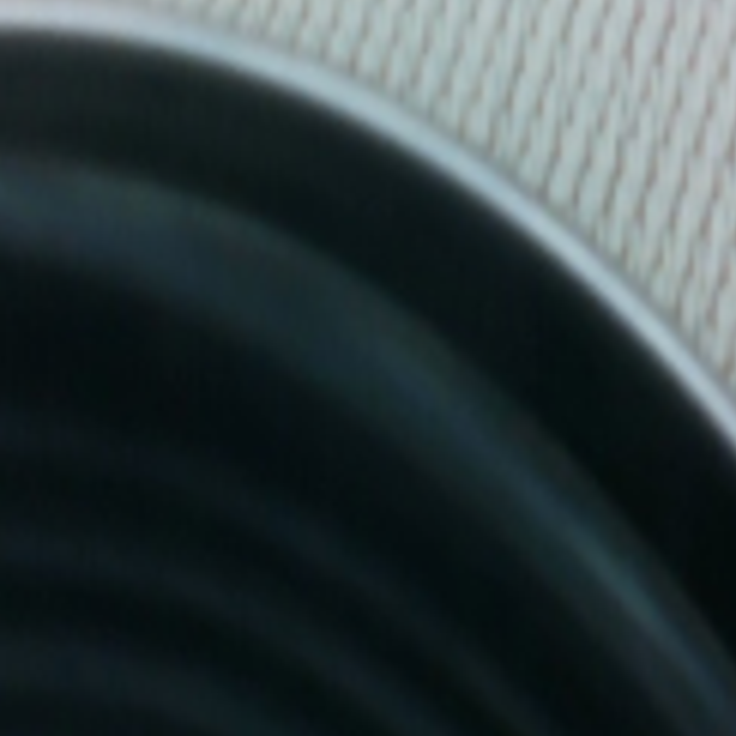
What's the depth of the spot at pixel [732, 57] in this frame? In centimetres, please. roughly 12.4 centimetres
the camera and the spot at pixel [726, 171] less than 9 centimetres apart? no
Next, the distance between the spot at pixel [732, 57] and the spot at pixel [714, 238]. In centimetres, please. roughly 1.1 centimetres
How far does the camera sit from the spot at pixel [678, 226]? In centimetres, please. roughly 12.3 centimetres
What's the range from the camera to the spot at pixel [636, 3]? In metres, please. roughly 0.125 metres
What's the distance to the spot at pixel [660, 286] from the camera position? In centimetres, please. roughly 12.2 centimetres
